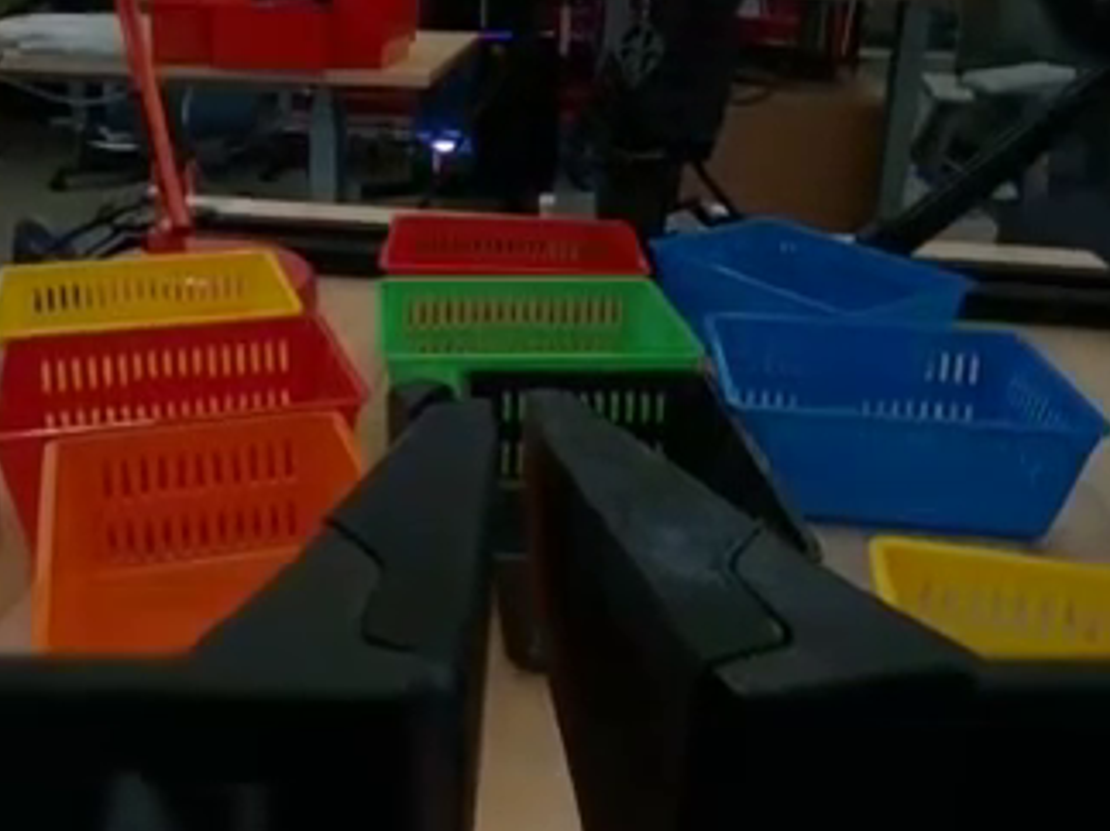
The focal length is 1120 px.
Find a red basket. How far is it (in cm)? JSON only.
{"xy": [441, 245], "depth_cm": 73.4}
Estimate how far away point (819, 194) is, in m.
2.194
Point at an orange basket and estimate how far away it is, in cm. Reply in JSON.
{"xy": [183, 503], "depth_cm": 45.4}
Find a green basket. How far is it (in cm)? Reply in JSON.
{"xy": [465, 327], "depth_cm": 66.1}
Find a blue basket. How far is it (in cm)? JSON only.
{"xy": [922, 430], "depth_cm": 47.3}
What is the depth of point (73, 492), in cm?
42.8
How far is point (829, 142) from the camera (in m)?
2.162
